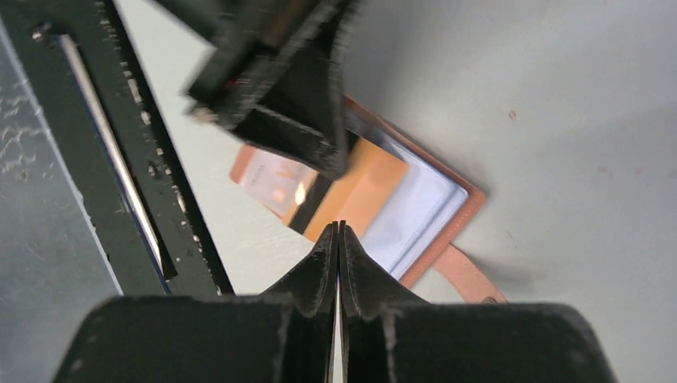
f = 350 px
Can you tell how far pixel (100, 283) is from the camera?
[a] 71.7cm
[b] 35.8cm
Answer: [b]
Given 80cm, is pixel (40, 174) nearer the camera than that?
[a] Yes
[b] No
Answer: [a]
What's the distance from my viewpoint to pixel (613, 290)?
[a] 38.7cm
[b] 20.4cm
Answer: [b]
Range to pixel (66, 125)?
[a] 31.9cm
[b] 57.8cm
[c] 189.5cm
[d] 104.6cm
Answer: [a]
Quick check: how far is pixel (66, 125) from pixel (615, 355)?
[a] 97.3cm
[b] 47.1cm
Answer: [b]
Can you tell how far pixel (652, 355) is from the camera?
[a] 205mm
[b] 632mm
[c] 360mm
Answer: [a]
